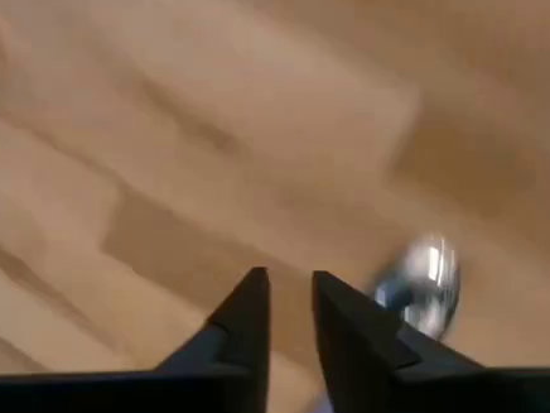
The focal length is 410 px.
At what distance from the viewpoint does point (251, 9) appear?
168mm

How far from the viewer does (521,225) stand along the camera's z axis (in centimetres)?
16.1

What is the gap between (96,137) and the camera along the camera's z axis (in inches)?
7.81

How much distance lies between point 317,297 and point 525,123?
4.51 inches

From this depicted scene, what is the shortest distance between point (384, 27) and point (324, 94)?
1.29 inches

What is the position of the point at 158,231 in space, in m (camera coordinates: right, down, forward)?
(-0.058, 0.013, 0.202)

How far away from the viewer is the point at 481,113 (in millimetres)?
156

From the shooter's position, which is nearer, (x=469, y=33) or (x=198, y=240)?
(x=469, y=33)

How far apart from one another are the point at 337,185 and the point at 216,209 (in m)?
0.057

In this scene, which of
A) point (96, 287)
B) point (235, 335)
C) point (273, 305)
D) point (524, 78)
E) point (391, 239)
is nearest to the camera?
point (235, 335)

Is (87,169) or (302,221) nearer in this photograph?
(302,221)

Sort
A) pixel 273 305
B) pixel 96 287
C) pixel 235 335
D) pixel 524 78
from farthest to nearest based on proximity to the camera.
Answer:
pixel 96 287 → pixel 273 305 → pixel 524 78 → pixel 235 335

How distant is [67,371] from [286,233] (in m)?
0.166

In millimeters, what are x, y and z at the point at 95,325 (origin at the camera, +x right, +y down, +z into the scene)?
(-102, 67, 226)

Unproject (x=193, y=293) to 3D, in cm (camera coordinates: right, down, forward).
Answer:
(-4.1, 4.4, 20.5)

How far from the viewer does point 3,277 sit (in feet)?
0.770

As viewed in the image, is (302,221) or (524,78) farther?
(302,221)

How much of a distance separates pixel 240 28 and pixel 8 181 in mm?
152

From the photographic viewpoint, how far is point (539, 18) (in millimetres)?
145

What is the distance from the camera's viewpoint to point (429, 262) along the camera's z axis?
0.172 meters

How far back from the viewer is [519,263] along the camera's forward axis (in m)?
0.164

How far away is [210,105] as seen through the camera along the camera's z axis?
18.1cm

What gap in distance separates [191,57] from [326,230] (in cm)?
9.6
